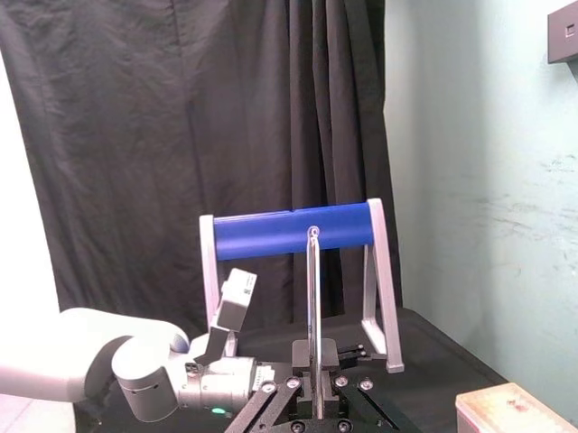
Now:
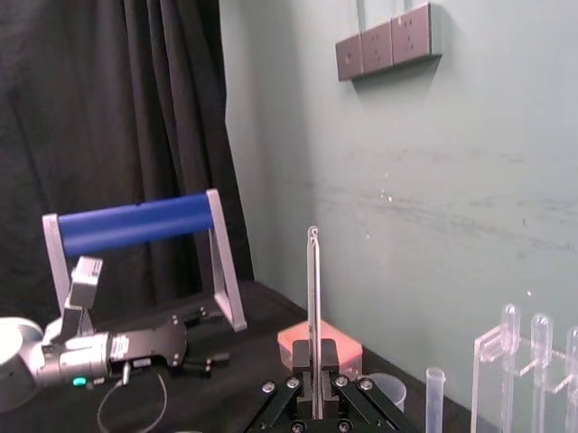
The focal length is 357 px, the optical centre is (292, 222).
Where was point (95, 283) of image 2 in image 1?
[246, 305]
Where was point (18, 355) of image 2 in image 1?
[163, 368]
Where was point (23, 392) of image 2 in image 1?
[164, 408]
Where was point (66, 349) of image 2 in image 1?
[209, 371]
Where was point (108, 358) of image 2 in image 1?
[251, 391]
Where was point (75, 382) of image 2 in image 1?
[214, 410]
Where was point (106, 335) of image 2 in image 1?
[250, 361]
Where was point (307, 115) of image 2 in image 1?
[487, 114]
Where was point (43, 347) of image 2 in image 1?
[187, 365]
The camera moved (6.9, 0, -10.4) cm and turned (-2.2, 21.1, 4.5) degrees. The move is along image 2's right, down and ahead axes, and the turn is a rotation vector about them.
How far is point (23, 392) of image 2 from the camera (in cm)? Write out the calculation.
Match in image 1: (164, 408)
Lens distortion: small
With the camera's turn undone = (164, 408) rotated by (2.2, -21.1, -4.5) degrees = (9, 448)
Disparity in y = 448 - 392 = 56 px
Pixels from centre = 448 - 222 = 226 px
Depth = (focal length * move down - pixels from centre * move ahead) / disparity = (357 * 0 - 226 * (-10.4)) / 56 = (0 - (-2350.4)) / 56 = 2350.4 / 56 = 42.0 cm
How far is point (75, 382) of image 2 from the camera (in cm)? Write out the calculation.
Match in image 1: (214, 410)
Lens distortion: small
With the camera's turn undone = (214, 410) rotated by (2.2, -21.1, -4.5) degrees = (78, 433)
Disparity in y = 433 - 382 = 51 px
Pixels from centre = 433 - 222 = 211 px
Depth = (focal length * move down - pixels from centre * move ahead) / disparity = (357 * 0 - 211 * (-10.4)) / 51 = (0 - (-2194.4)) / 51 = 2194.4 / 51 = 43.0 cm
